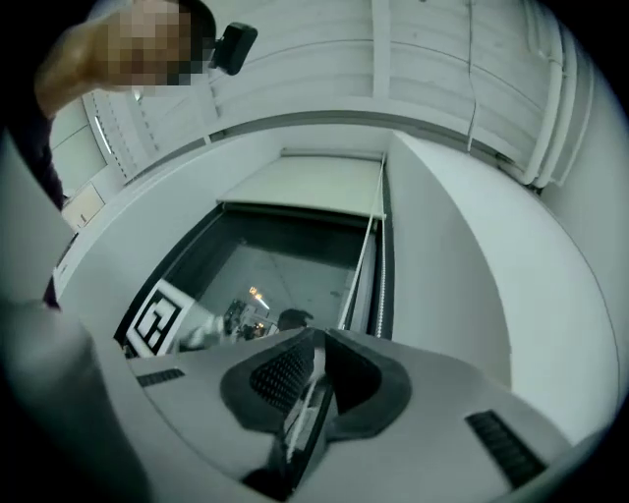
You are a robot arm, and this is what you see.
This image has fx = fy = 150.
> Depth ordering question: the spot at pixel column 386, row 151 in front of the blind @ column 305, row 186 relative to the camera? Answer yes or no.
No.
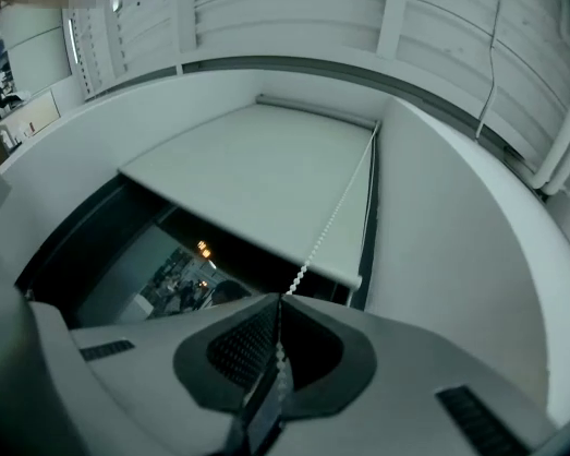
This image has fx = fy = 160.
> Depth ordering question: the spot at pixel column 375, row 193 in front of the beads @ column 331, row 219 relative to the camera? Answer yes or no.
No.
